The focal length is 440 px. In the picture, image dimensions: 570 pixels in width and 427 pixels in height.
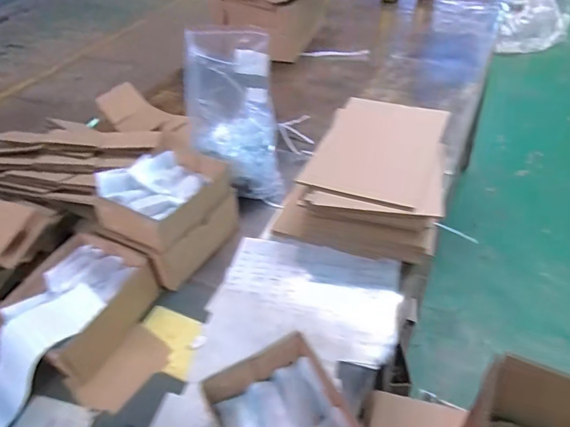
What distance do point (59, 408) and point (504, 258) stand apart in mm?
1644

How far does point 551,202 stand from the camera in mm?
1851

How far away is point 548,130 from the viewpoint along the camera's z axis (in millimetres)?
2321

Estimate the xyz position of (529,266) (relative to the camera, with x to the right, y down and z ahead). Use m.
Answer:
(0.940, 0.203, 1.713)

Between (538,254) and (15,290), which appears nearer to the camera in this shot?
(15,290)

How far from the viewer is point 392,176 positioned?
2.535ft

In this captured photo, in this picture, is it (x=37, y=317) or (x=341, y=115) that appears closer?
(x=37, y=317)

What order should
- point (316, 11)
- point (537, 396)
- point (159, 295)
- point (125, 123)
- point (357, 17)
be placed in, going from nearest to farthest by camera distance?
point (537, 396), point (159, 295), point (125, 123), point (316, 11), point (357, 17)

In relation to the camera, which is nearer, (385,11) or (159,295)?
(159,295)

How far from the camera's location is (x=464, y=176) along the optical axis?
6.823 ft

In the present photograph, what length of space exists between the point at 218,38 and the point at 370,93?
49.9cm

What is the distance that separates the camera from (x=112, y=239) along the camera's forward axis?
29.02 inches

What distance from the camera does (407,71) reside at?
1259 mm

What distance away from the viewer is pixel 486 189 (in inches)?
79.07

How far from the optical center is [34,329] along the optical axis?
605 millimetres

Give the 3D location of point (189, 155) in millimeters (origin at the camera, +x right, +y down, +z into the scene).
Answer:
(-171, -103, 795)

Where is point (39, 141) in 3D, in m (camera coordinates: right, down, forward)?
(-0.469, -0.138, 0.850)

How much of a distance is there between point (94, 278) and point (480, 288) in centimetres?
140.6

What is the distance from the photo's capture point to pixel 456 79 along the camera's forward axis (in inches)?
47.48

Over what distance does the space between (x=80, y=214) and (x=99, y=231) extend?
3.03 inches

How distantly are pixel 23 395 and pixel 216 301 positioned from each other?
0.291 metres

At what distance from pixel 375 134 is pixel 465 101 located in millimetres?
416

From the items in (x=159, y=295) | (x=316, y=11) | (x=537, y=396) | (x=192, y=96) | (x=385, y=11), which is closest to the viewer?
(x=537, y=396)
